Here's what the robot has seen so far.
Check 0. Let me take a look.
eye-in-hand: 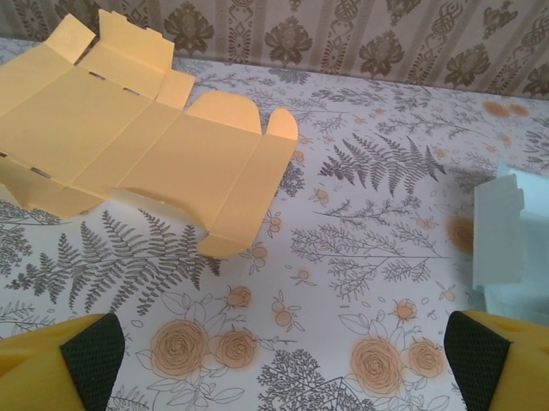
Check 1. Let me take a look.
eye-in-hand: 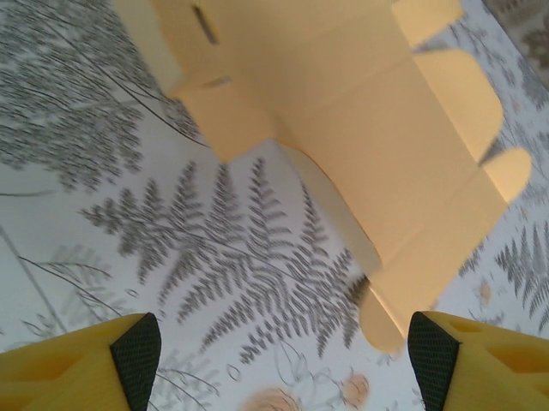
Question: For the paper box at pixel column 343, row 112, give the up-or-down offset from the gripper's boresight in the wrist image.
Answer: Roughly 3.3cm up.

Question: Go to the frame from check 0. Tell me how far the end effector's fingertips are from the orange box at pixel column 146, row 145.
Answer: I estimate 30.9cm.

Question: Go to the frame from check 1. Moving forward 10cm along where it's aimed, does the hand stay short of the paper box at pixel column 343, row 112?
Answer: yes

